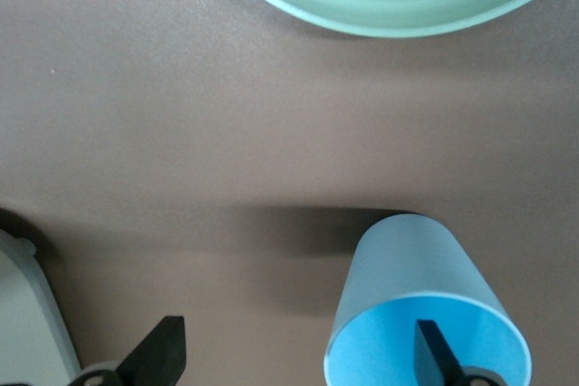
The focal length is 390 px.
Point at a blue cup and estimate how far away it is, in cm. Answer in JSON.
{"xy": [412, 273], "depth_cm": 14.6}
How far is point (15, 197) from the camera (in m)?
0.23
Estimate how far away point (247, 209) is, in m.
0.22
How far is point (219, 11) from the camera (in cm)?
18.1
